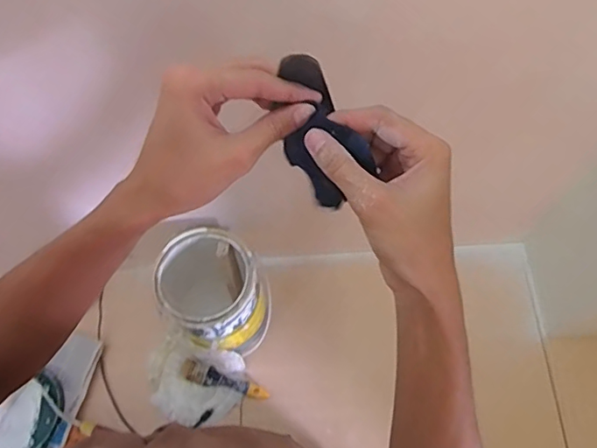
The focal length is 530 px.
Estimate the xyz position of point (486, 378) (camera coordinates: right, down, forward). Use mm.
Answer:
(385, 317, 1076)

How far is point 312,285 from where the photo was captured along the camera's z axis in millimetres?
1096

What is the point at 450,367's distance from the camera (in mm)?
355

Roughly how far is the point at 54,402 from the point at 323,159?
36.33 inches

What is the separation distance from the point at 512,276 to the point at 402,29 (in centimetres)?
65.7

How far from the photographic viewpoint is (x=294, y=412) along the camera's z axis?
1.027m

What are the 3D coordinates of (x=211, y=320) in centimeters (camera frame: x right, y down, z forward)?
(-14.2, 15.8, 85.7)

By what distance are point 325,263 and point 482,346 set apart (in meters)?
0.368

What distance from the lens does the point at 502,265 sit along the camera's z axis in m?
1.063

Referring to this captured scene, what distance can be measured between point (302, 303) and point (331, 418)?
23.2 cm

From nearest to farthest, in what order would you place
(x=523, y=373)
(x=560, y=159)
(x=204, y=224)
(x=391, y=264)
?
1. (x=391, y=264)
2. (x=560, y=159)
3. (x=204, y=224)
4. (x=523, y=373)

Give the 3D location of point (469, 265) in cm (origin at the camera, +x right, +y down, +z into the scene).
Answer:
(35.6, 8.6, 109.2)

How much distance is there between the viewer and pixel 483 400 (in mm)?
1064

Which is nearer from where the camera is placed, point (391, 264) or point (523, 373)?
point (391, 264)

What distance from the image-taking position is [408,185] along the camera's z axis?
332 millimetres

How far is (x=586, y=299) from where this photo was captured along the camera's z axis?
95.1 centimetres

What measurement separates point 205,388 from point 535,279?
0.677 meters

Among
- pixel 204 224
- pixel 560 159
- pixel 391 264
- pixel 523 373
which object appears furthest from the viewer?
pixel 523 373

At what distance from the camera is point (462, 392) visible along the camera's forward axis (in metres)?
0.363

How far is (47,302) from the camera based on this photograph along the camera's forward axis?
0.404m

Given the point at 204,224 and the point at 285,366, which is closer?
the point at 204,224

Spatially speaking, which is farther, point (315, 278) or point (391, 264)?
point (315, 278)

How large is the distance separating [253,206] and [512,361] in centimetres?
62.1
